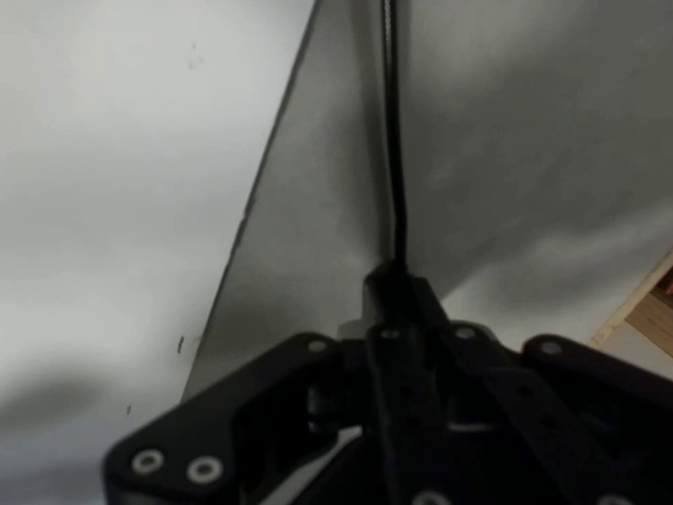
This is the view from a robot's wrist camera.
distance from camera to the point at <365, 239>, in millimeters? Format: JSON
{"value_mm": 158}
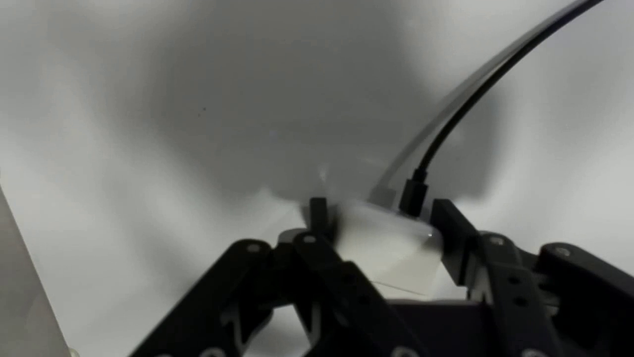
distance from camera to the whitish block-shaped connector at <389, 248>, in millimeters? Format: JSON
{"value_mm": 149}
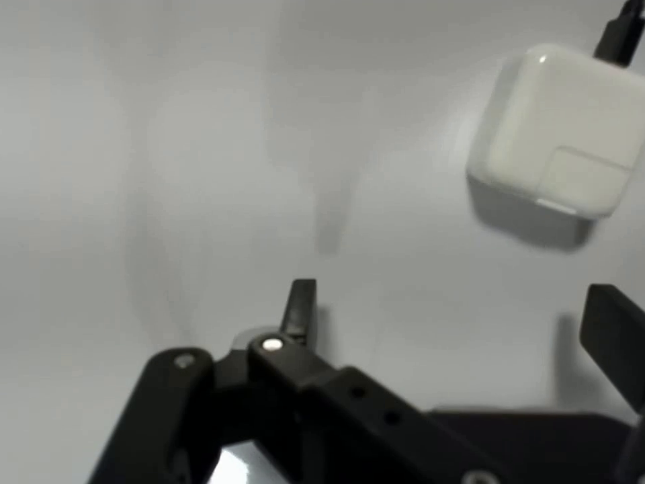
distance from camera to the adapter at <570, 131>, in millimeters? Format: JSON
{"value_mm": 141}
